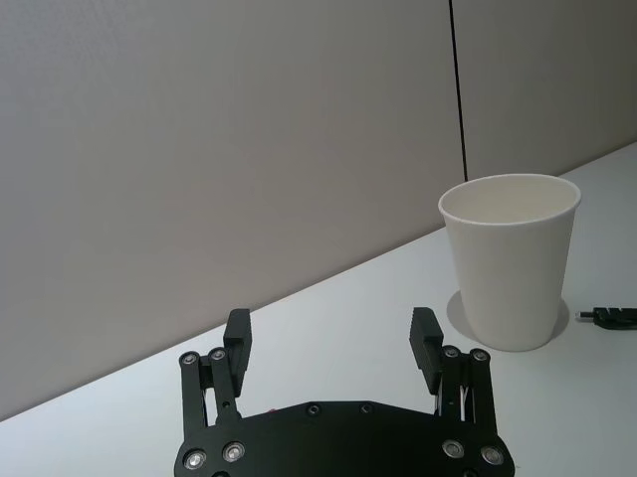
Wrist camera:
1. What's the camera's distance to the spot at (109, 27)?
About 11.7 inches
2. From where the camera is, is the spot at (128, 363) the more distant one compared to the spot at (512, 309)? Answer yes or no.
Yes
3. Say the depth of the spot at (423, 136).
About 17.6 inches
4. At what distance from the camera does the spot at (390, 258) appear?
About 18.0 inches
